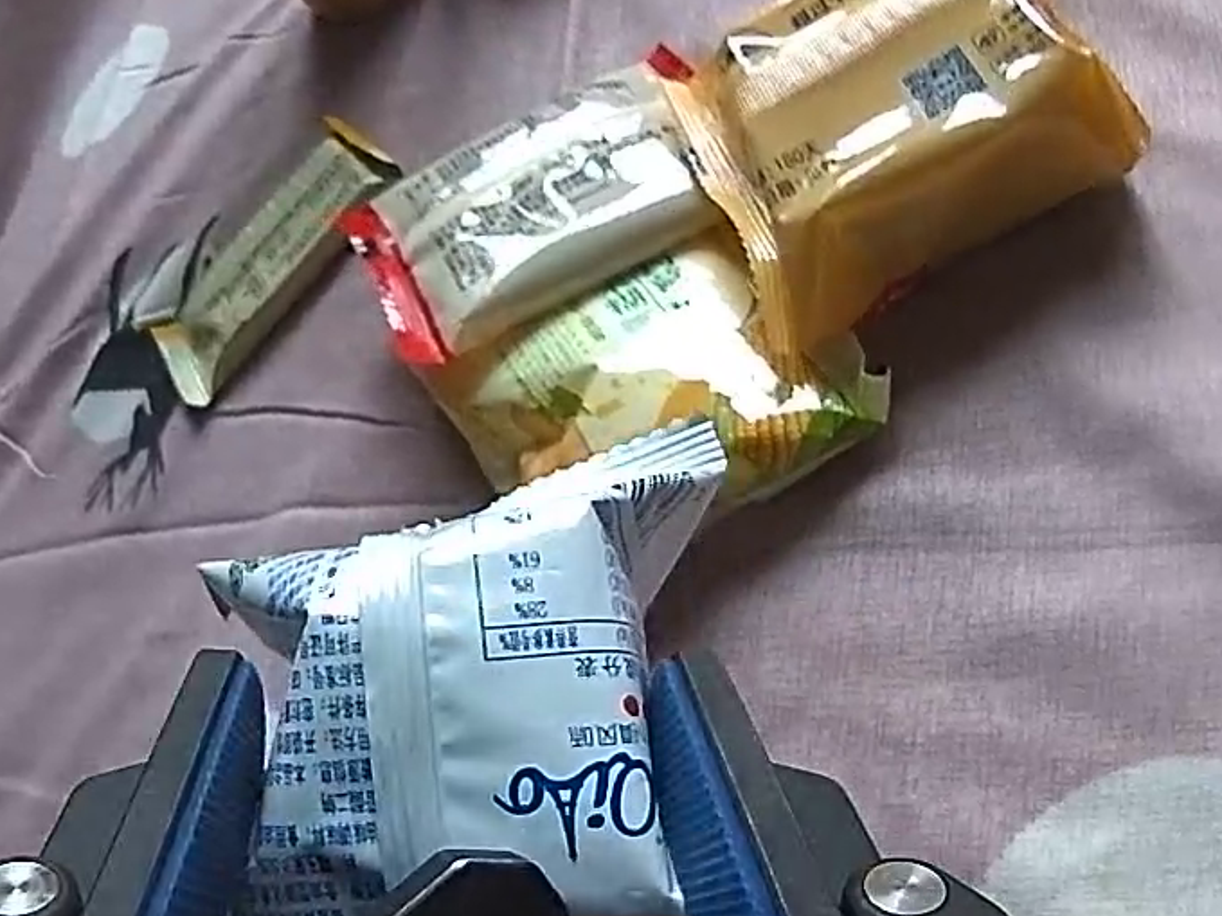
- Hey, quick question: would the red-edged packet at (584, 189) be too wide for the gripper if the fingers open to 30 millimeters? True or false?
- True
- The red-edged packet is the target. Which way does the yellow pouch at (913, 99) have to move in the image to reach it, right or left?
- Left
